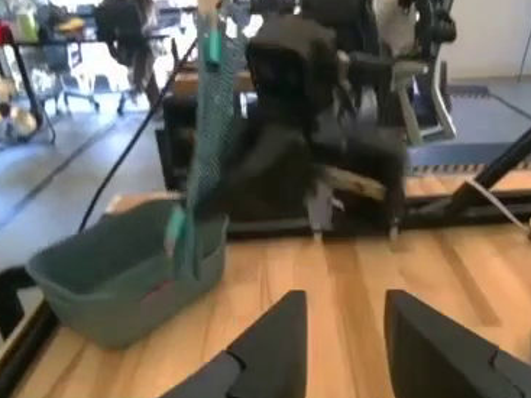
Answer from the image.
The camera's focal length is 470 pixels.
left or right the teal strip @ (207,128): left
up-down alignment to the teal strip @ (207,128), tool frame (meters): up by 0.02
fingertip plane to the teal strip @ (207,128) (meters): 0.18
